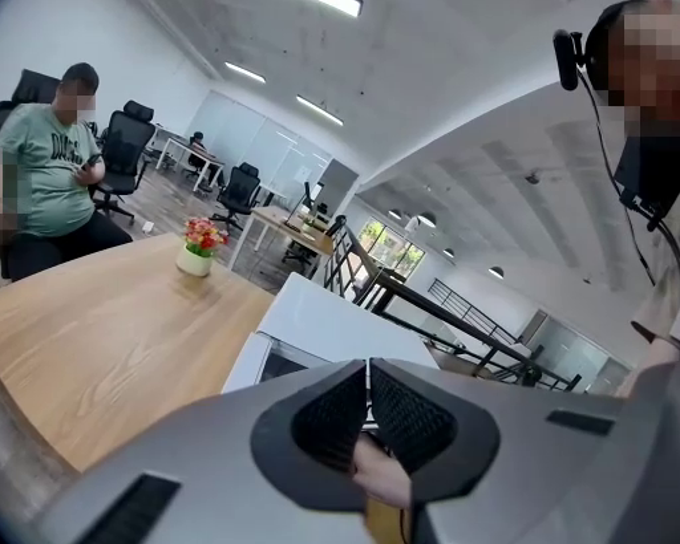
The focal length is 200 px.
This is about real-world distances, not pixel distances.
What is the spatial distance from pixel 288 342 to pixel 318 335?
0.068 m

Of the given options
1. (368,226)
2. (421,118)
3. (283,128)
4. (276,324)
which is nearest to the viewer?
(276,324)

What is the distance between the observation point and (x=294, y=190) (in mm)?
4757

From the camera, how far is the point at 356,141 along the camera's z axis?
4.640m

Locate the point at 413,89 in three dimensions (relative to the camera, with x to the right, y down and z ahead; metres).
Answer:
(1.050, -2.779, 2.232)

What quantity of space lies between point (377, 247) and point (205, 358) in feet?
18.427

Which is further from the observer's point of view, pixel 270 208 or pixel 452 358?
pixel 270 208

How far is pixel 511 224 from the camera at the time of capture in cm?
357.5

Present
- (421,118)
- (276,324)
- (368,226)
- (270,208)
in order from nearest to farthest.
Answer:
(276,324)
(270,208)
(421,118)
(368,226)

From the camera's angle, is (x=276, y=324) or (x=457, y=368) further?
(x=457, y=368)

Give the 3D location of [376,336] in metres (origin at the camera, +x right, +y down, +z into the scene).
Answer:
(0.083, 0.151, 0.453)

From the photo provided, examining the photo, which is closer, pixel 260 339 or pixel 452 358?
pixel 260 339

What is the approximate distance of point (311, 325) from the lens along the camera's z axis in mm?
360

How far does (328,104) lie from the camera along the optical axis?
3788 mm

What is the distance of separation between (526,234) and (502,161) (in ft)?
7.038

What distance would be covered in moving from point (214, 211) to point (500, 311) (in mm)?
7503

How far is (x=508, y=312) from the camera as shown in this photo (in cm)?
476.6

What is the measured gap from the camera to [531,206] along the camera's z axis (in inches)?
103.42

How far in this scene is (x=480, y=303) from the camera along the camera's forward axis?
5.313 metres

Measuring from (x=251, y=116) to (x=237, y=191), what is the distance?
2794 millimetres

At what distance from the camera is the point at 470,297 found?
5.478 metres

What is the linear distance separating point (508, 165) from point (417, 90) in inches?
74.68

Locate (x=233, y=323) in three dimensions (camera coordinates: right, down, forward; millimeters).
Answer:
(-327, 157, 583)
